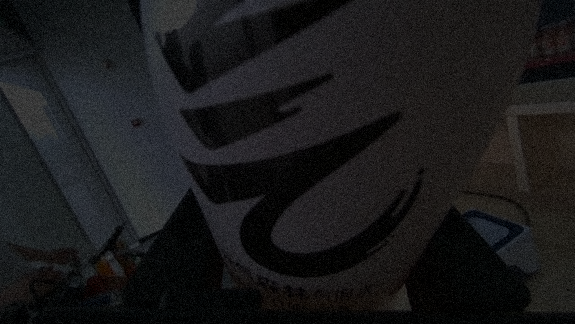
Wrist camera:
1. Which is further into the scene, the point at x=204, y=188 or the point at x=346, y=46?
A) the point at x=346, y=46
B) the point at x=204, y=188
B
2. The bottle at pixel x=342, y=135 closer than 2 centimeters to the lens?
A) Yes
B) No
B
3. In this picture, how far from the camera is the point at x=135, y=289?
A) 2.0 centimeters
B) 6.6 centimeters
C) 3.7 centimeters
B
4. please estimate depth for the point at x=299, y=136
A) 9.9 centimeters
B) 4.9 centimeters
B
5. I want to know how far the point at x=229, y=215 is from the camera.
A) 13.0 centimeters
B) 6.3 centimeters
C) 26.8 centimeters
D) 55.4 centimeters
B
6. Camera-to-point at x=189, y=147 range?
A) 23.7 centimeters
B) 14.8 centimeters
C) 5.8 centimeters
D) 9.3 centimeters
C
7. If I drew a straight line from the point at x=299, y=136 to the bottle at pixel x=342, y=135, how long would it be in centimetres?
0.7 centimeters.
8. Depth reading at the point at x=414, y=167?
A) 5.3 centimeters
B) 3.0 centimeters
A
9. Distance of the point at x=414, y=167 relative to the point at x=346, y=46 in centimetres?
2.5 centimeters.
